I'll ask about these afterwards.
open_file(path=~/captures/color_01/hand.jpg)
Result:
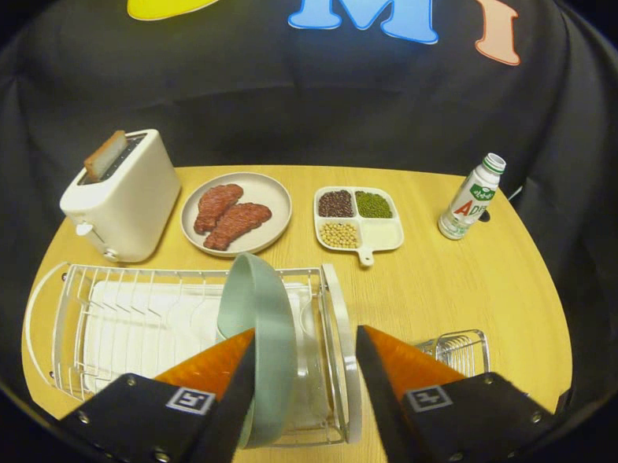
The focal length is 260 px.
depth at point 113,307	291 millimetres
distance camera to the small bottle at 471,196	357 millimetres
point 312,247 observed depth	413 millimetres
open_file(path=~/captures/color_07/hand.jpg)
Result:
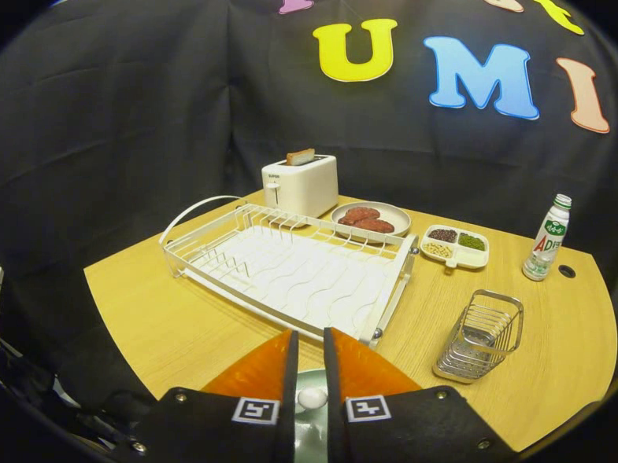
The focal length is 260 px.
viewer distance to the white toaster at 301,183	567 millimetres
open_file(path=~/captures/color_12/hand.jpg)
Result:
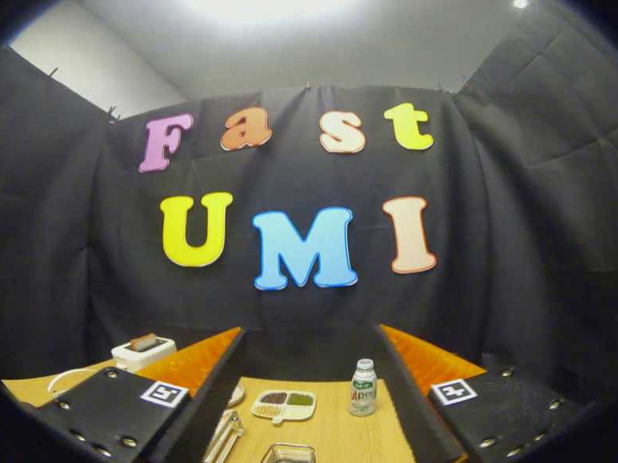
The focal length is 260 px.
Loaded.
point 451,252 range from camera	786 millimetres
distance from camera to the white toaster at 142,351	520 millimetres
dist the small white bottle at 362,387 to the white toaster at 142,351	572 millimetres
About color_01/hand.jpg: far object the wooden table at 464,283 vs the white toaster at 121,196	The wooden table
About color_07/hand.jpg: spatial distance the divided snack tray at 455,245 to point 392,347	313 millimetres
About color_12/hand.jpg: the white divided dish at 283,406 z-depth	508 millimetres
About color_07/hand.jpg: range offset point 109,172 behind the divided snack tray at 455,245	138 millimetres
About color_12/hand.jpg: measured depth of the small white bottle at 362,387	447 millimetres
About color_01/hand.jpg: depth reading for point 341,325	209 millimetres
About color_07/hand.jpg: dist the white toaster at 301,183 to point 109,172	635 millimetres
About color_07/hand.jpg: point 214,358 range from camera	283 millimetres
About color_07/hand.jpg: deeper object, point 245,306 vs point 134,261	Point 134,261
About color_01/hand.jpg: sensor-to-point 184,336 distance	285 millimetres
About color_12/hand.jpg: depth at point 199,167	882 millimetres
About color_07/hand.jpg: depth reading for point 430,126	630 millimetres
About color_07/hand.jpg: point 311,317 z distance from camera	342 millimetres
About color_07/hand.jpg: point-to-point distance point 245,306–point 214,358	103 millimetres
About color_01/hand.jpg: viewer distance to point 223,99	470 millimetres
